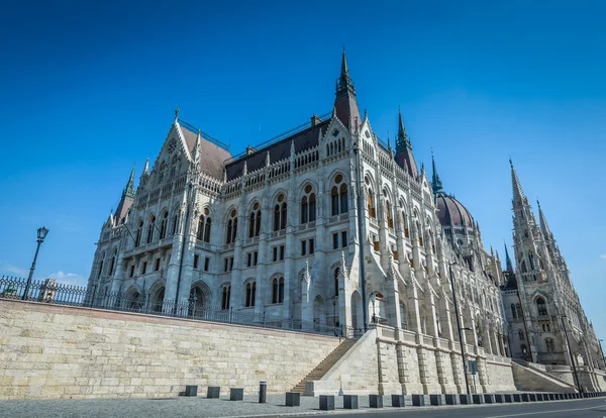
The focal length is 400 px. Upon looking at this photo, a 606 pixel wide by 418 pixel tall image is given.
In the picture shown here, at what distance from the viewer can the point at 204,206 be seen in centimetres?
4500

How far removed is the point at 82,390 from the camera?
52.4 feet

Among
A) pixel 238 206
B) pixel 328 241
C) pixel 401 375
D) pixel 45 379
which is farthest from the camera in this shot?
pixel 238 206

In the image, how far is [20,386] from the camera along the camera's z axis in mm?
14750

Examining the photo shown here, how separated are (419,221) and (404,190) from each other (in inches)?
166

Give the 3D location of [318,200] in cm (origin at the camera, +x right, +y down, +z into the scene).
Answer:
(149, -82, 3847)

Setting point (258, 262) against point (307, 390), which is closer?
point (307, 390)

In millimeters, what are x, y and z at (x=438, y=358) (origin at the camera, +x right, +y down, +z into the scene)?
(10887, 12021, 32406)

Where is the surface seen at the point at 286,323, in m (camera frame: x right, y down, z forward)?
(-1.40, 9.63, 33.97)

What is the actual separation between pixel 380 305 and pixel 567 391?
2654 centimetres

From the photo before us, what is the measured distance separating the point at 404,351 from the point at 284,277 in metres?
12.9

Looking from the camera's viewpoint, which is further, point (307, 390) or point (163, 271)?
point (163, 271)

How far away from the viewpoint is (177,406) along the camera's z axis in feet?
45.0

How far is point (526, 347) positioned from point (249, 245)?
175 feet

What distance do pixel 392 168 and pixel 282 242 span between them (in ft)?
47.3

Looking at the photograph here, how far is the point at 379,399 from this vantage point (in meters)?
17.1

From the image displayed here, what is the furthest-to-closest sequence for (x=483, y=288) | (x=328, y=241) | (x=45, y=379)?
(x=483, y=288) > (x=328, y=241) > (x=45, y=379)

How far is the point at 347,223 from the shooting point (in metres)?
36.0

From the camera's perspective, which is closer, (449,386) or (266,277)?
(449,386)

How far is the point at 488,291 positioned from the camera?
223ft

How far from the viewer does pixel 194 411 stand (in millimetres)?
12570

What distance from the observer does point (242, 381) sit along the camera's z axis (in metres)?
20.5

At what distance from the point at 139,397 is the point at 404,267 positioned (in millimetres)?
25536
